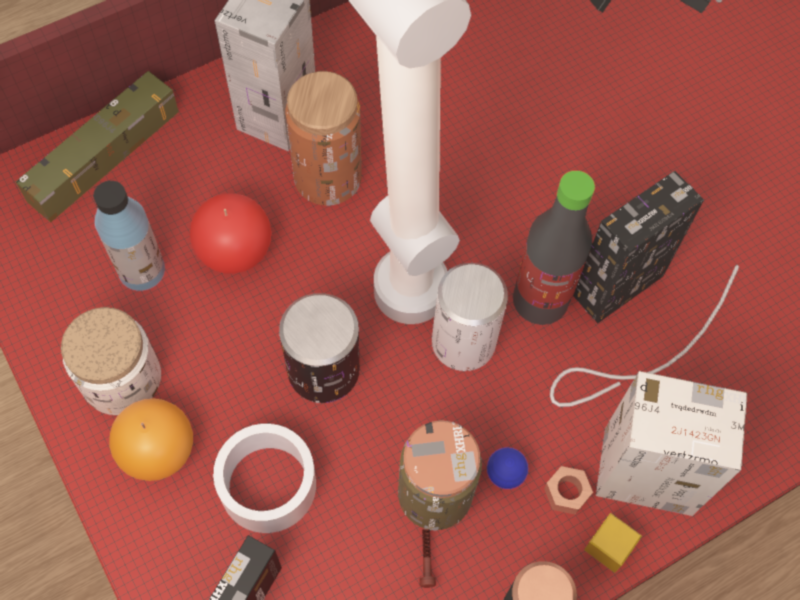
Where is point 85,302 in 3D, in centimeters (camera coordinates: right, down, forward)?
(-33.0, 0.3, 114.5)

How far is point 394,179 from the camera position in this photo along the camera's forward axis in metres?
0.914

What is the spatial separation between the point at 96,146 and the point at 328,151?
267 mm

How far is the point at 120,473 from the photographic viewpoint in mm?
1068

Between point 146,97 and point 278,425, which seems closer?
point 278,425

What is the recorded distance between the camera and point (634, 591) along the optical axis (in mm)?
1638

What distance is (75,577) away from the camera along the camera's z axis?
163.0cm

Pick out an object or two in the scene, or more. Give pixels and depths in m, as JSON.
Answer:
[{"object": "can", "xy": [468, 316], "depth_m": 1.013}, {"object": "bottle", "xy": [127, 237], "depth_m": 1.053}]

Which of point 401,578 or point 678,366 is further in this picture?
point 678,366

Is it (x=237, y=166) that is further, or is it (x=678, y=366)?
(x=237, y=166)

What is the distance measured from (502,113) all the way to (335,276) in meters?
0.282

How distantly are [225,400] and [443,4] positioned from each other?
1.766 feet

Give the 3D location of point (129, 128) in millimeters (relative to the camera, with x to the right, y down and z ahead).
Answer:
(-295, -187, 1191)

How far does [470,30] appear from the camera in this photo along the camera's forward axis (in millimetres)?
1308

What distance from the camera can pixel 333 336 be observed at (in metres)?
1.015

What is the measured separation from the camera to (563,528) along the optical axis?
41.48 inches

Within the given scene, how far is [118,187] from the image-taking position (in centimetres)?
102.5

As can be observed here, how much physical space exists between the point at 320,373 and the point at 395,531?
0.559 ft
